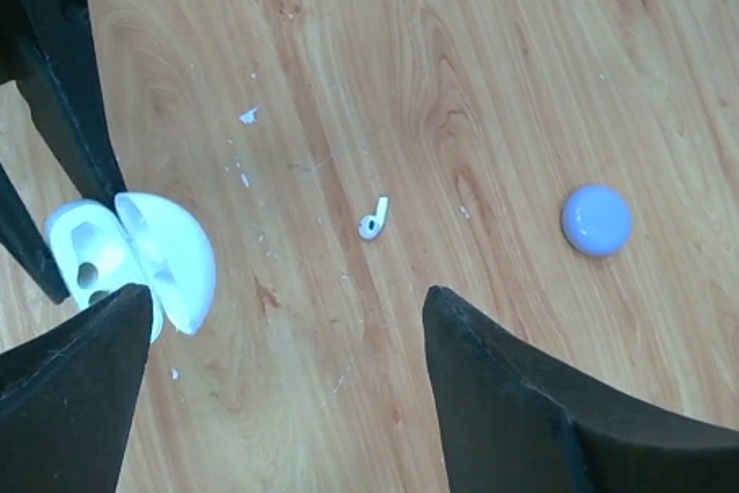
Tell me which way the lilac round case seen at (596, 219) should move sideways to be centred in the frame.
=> left
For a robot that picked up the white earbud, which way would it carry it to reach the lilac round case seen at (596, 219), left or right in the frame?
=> right
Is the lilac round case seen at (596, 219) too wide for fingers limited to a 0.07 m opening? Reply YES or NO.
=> NO.
